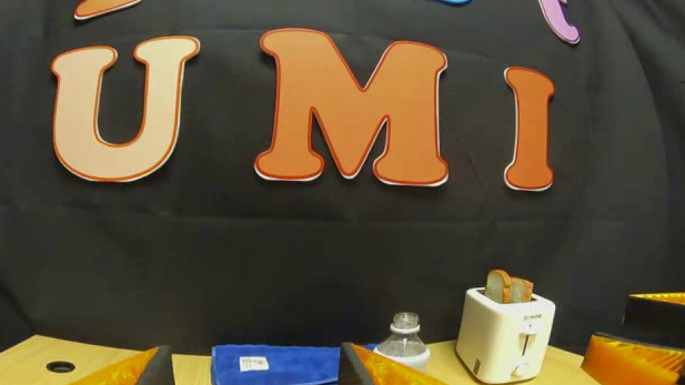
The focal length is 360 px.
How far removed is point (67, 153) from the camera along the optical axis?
492 millimetres

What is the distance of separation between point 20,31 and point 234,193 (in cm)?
63.8

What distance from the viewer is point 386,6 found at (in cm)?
64.7

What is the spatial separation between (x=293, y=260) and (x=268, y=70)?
0.384 meters

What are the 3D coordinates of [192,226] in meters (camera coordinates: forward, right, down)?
(0.564, -0.254, 0.067)

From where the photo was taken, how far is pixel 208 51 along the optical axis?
569mm

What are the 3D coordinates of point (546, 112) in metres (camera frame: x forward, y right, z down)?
(0.658, 0.451, -0.189)

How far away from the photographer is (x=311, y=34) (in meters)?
0.599

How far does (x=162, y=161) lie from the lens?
1.797 ft

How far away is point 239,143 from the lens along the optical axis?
58.0 cm

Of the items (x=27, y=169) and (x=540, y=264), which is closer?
(x=27, y=169)

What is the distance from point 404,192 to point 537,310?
0.325m

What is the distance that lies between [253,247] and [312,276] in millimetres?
120

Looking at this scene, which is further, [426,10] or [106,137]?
[426,10]

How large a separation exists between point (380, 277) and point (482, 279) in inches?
7.92

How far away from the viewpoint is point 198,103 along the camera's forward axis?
1.853 ft

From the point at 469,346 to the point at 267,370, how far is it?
0.346m

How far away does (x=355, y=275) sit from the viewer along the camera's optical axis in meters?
0.624

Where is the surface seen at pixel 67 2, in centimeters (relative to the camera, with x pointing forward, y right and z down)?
(48.7, -54.9, -48.6)

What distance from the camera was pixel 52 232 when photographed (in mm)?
484
